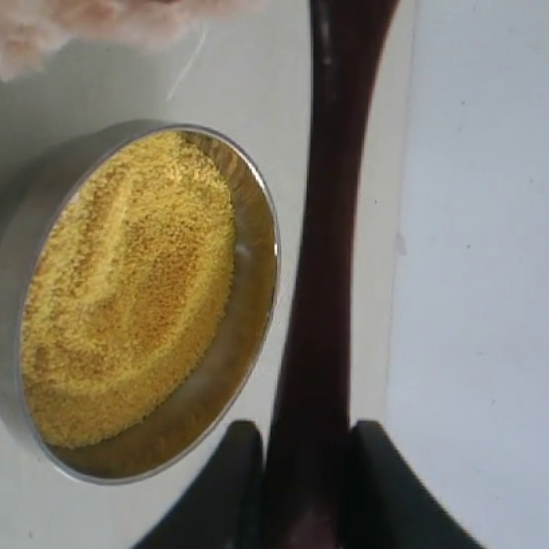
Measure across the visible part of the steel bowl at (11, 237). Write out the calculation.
Physical span ≈ 13.2 cm
Edges: (21, 440), (224, 136)
Span in the image = √((224 − 21)² + (440 − 136)²) = 366 px
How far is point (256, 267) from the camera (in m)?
0.311
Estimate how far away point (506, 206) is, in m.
0.520
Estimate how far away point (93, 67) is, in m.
0.272
